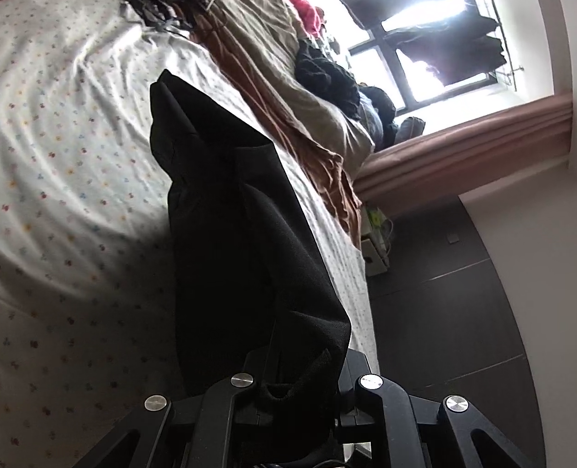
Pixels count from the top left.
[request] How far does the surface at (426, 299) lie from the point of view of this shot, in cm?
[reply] 162.7 centimeters
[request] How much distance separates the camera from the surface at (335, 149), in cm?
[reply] 113.9 centimeters
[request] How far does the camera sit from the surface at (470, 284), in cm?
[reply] 150.5 centimeters
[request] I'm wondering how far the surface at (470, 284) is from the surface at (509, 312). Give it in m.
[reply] 0.331 meters
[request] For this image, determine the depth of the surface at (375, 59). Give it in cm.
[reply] 207.9 centimeters
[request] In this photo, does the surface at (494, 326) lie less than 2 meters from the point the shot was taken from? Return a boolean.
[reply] true
